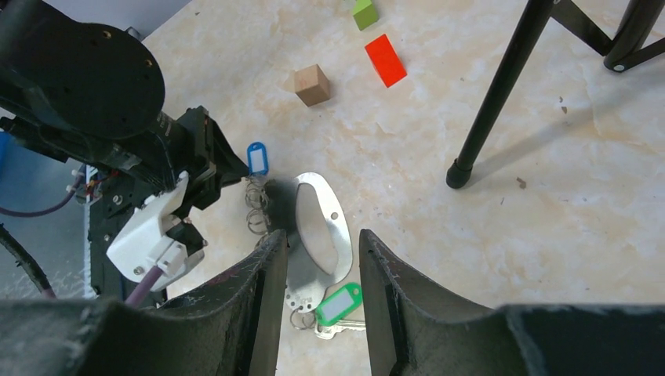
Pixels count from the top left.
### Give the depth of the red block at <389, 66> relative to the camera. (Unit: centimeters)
35.6 centimeters

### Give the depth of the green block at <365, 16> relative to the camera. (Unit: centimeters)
39.3 centimeters

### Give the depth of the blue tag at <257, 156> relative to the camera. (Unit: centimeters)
40.7 centimeters

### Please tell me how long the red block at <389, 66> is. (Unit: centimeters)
4.8 centimeters

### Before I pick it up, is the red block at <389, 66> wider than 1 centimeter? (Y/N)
Y

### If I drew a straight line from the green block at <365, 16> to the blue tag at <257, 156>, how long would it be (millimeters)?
208 millimeters

